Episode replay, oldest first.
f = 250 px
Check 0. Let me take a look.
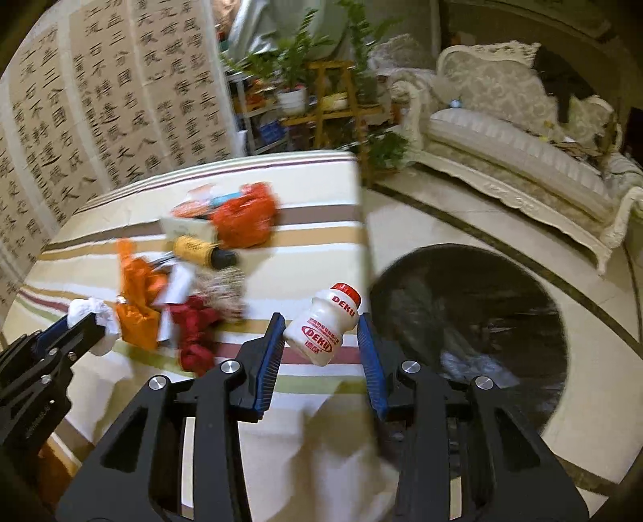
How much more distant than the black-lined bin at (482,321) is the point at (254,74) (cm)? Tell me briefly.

by 55.8 cm

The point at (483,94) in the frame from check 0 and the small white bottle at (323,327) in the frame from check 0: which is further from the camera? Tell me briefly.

I'd go with the point at (483,94) in the frame from check 0.

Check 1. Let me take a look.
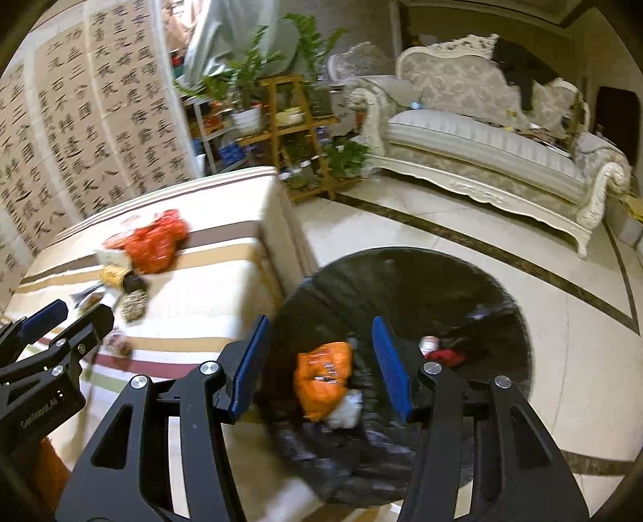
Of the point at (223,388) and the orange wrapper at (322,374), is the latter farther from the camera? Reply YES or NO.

YES

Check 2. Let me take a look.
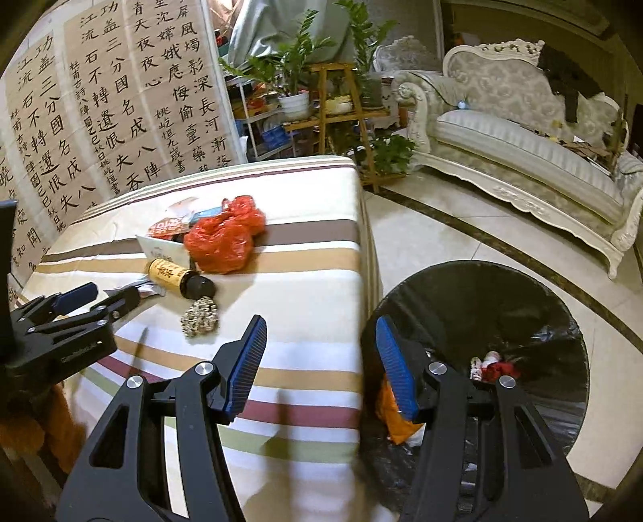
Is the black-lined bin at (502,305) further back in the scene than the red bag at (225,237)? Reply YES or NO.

YES

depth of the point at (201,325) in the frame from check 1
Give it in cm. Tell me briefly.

It's roughly 16.2 cm from the lens.

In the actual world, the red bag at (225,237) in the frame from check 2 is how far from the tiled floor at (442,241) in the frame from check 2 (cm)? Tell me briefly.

Roughly 109.5 cm.

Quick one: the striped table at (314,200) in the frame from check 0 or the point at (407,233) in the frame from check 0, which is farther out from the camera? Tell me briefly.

The point at (407,233) in the frame from check 0, I'd say.

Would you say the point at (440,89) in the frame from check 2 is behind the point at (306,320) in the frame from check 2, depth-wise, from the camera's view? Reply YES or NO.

YES

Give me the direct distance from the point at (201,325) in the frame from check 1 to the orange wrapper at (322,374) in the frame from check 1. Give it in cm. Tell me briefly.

Just about 12.3 cm.

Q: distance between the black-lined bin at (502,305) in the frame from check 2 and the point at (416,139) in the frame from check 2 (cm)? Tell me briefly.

The distance is about 140.0 cm.

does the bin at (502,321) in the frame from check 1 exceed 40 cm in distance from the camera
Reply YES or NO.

NO

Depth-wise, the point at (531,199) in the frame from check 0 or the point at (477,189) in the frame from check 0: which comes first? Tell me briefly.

That's the point at (531,199) in the frame from check 0.

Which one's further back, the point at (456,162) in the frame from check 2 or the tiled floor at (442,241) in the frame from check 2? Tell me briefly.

Farther: the point at (456,162) in the frame from check 2

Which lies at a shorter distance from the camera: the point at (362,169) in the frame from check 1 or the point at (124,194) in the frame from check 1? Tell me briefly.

Looks like the point at (124,194) in the frame from check 1.

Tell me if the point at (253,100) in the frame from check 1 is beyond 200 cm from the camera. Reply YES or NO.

NO

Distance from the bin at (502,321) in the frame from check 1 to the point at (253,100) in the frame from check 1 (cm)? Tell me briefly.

~139.4 cm

